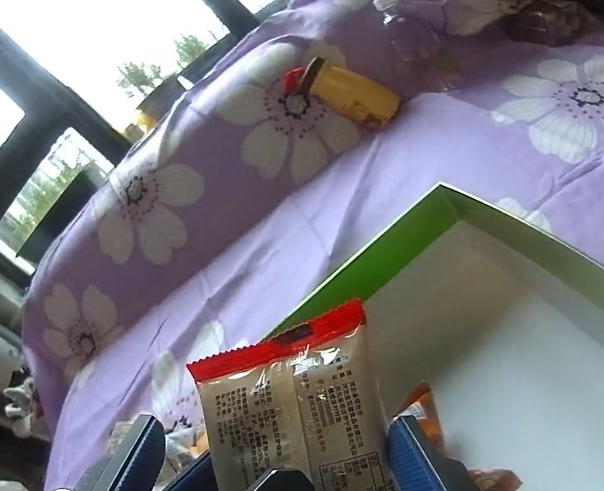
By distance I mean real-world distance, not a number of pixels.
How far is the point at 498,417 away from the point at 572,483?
0.063 m

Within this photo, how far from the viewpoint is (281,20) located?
630 millimetres

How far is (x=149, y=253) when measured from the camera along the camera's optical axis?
2.075ft

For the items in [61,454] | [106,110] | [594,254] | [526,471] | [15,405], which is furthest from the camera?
[106,110]

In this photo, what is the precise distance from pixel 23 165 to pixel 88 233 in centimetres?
76.7

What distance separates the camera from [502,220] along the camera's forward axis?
0.210 meters

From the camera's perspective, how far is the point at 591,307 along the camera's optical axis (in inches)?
6.56

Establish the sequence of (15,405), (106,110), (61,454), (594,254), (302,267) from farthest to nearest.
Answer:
(106,110), (15,405), (61,454), (302,267), (594,254)

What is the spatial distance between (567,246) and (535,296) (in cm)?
8.1

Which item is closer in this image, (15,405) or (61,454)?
(61,454)

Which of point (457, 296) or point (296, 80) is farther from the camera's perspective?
point (296, 80)

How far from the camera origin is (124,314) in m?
0.655

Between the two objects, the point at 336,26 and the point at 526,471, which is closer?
the point at 526,471

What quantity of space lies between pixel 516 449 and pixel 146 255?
2.003ft

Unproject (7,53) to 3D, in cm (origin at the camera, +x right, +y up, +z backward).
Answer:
(-90.9, 68.7, -89.2)

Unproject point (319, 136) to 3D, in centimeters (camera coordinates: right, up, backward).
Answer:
(2.9, 17.0, -59.6)

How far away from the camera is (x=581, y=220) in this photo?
0.243 metres

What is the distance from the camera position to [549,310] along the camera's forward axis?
21.4cm

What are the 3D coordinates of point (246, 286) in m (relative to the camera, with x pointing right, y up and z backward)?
(-0.066, -0.048, -0.467)

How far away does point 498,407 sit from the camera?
19.4 centimetres

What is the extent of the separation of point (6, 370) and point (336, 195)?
117.1 cm

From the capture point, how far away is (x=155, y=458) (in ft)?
0.306

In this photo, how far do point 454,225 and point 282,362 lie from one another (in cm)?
19.6
